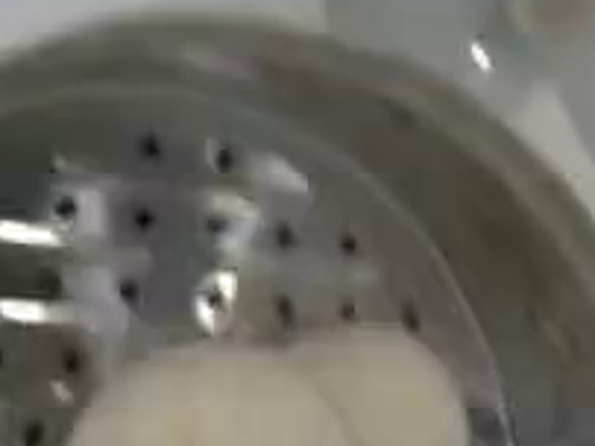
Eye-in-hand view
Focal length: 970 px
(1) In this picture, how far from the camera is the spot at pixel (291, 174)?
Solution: I'd say 0.322 m.
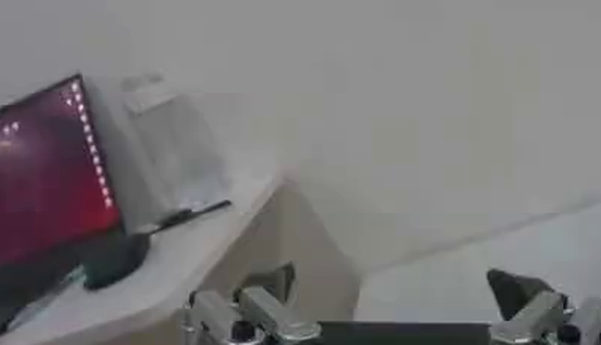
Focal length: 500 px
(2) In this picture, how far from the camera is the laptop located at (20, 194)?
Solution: I'd say 0.864 m.
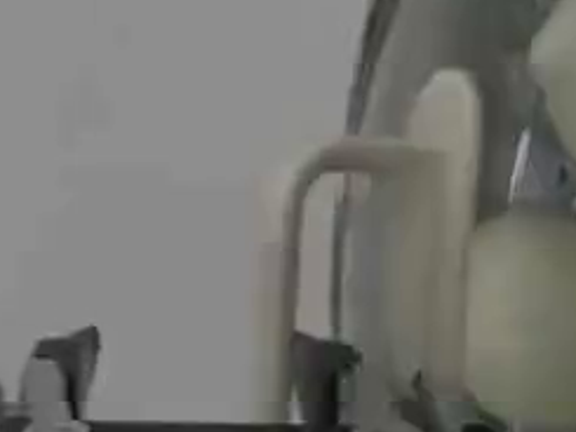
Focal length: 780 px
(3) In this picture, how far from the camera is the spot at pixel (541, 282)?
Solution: I'd say 0.273 m.
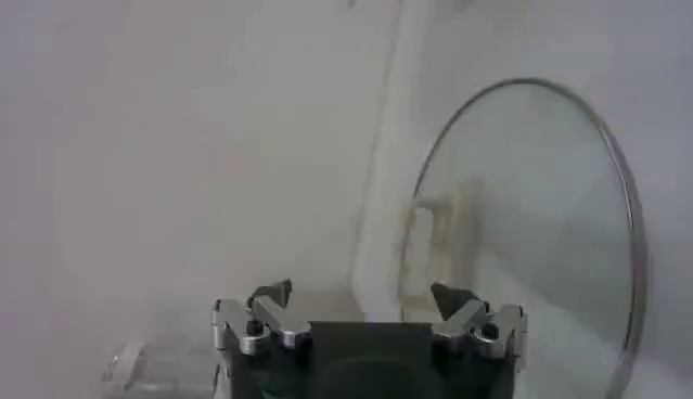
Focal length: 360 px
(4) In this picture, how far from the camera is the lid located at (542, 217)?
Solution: I'd say 0.238 m.
